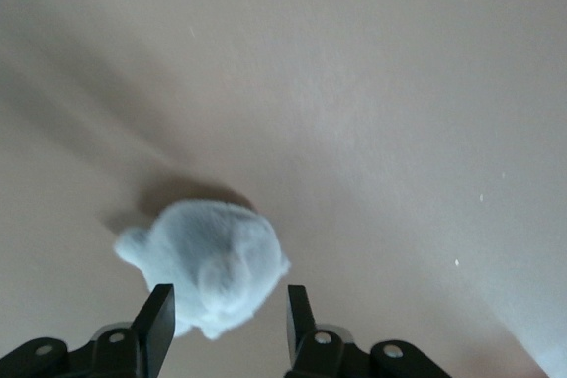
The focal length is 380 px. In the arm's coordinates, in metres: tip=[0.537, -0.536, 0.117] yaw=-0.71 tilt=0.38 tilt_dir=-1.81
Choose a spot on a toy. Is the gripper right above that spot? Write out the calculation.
Toy: pixel (212, 264)
Going straight down, the gripper lands at: (215, 236)
Offset right in the picture ≈ -0.003 m
Offset up in the picture ≈ -0.008 m
Picture right, in the arm's axes = (cos(yaw), sin(yaw)) = (cos(-0.71), sin(-0.71)) = (0.758, -0.652)
Picture up, in the arm's axes = (-sin(yaw), cos(yaw)) = (0.652, 0.758)
Move = offset right * picture right + offset up * picture up = -0.003 * (0.758, -0.652) + (-0.008) * (0.652, 0.758) = (-0.007, -0.004) m
New position = tip + move = (0.537, -0.536) + (-0.007, -0.004) = (0.530, -0.540) m
Distance to move = sqrt((-0.007)^2 + (-0.004)^2) = 0.008 m
Lined up (within 0.02 m)? 0.008 < 0.02, so yes
